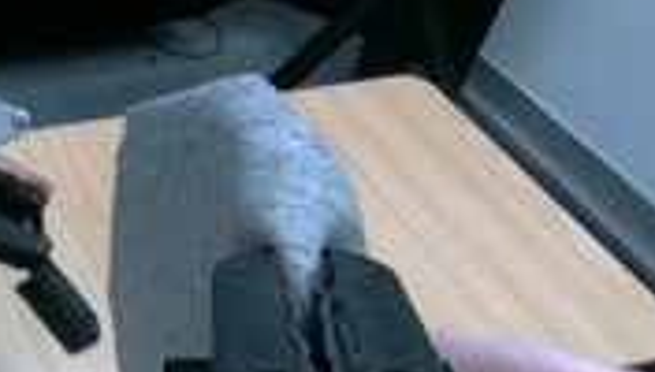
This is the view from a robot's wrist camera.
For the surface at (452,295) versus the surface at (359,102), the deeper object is the surface at (359,102).
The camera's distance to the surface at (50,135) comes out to fifty-seven centimetres.
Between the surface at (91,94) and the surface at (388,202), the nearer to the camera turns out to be the surface at (388,202).
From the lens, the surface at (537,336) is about fifty-four centimetres away.
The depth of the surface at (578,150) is one hundred seventy-six centimetres.
